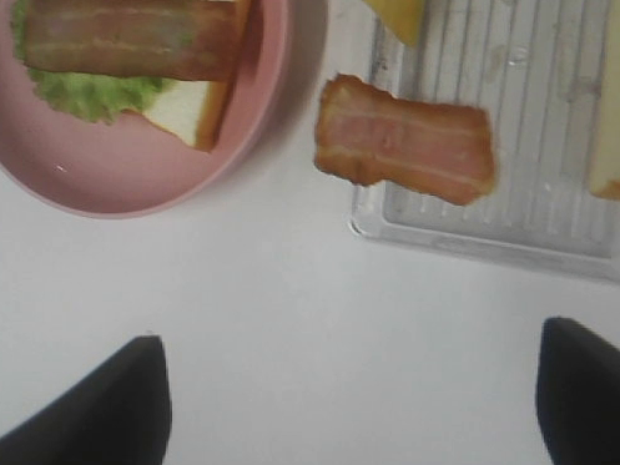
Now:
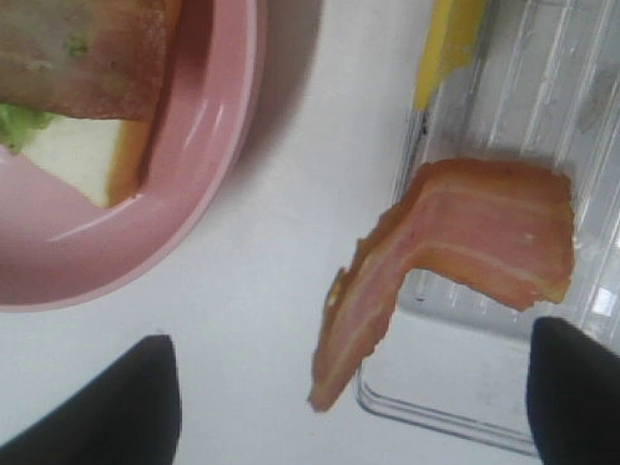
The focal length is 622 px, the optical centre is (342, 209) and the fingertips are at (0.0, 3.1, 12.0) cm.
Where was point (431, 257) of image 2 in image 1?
[402, 173]
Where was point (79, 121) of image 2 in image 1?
[182, 87]
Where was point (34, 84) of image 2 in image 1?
[159, 62]
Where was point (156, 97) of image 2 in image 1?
[229, 71]
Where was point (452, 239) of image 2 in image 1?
[415, 160]
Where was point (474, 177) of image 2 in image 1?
[424, 114]
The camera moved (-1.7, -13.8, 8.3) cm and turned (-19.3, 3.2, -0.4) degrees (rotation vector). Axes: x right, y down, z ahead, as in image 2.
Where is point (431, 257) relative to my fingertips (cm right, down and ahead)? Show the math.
In image 1: (402, 173)
Lens distortion: small
Without the rotation = (402, 173) rotated by (19.3, -3.2, 0.4) degrees = (371, -49)
Shift in y = -49 - 257 = -306 px
Pixels from centre = -49 - 209 = -258 px
Depth = (focal length · move down - pixels from centre · move ahead) / shift = (622 · (-13.8) - (-258) · 8.3) / (-306) = (-8583.6 - (-2141.4)) / (-306) = -6442.2 / (-306) = 21.1 cm
Right of the camera = (x - centre x) · depth / focal length = (431 - 342) · 21.1 / 622 = 3.0 cm
Down from the camera = (y - centre y) · depth / focal length = (257 - 209) · 21.1 / 622 = 1.6 cm
From the fingertips = (right, down, depth) - fingertips = (3.0, 1.6, 21.1) - (0.0, 3.1, 12.0) = (3.0, -1.5, 9.1) cm
If I closed now, would that point be between the fingertips? no
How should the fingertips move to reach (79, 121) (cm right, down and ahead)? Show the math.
In image 1: (182, 87)
Lens distortion: small
Without the rotation = (182, 87) rotated by (19.3, -3.2, 0.4) degrees = (121, -162)
Shift in y = -162 - 121 = -283 px
Pixels from centre = -162 - 209 = -371 px
Depth = (focal length · move down - pixels from centre · move ahead) / shift = (622 · (-13.8) - (-371) · 8.3) / (-283) = (-8583.6 - (-3079.3)) / (-283) = -5504.3 / (-283) = 19.4 cm
Right of the camera = (x - centre x) · depth / focal length = (79 - 342) · 19.4 / 622 = -8.2 cm
Down from the camera = (y - centre y) · depth / focal length = (121 - 209) · 19.4 / 622 = -2.7 cm
From the fingertips = (right, down, depth) - fingertips = (-8.2, -2.7, 19.4) - (0.0, 3.1, 12.0) = (-8.2, -5.8, 7.4) cm
If I closed now, would that point be between the fingertips? no
